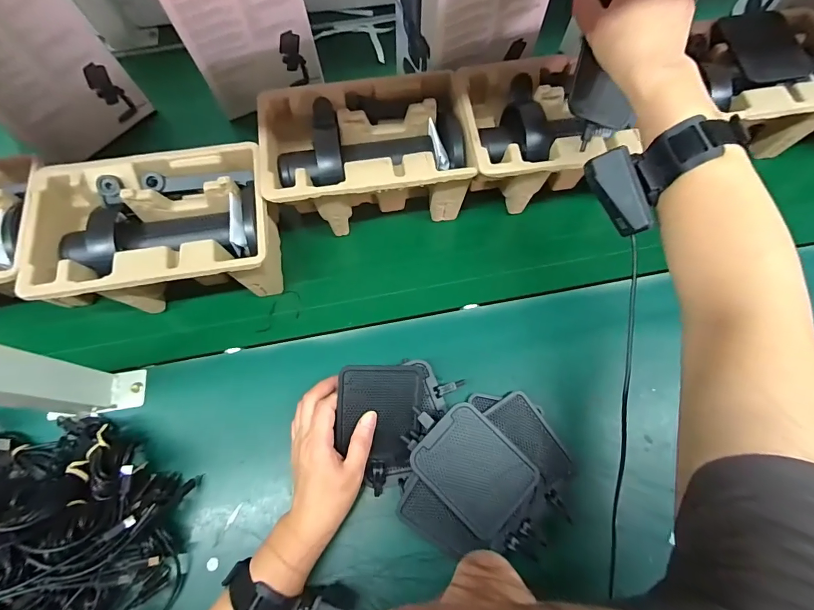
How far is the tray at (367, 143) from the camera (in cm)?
46.3
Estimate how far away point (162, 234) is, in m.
0.377
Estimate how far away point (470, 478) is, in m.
0.352
